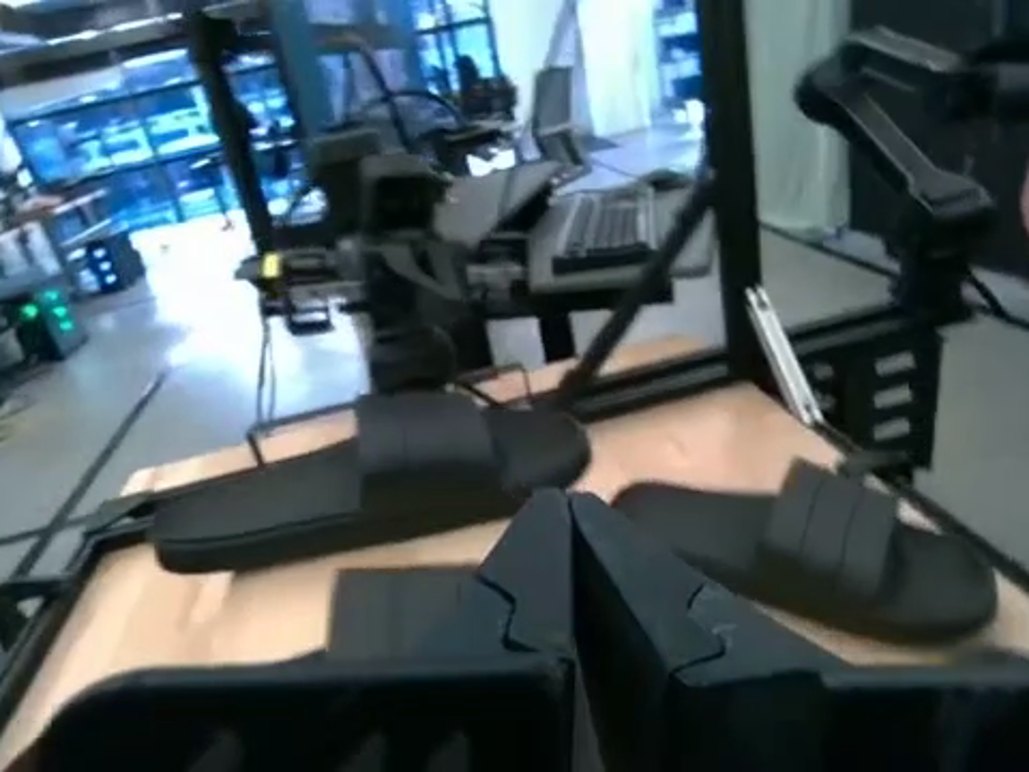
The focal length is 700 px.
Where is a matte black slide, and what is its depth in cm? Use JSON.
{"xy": [809, 547], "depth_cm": 45.3}
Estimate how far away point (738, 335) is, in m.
0.755
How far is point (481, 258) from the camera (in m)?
0.524
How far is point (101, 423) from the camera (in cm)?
329.8
